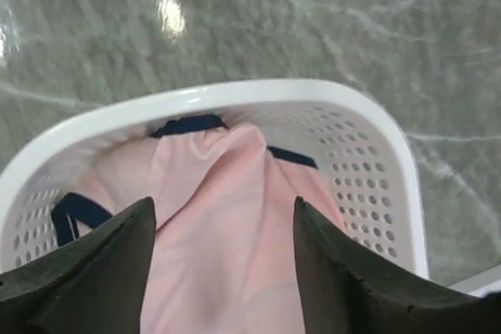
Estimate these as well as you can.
Measured at the fingertips, my distance to the pink fabric located at x=219, y=215 is 13 cm.
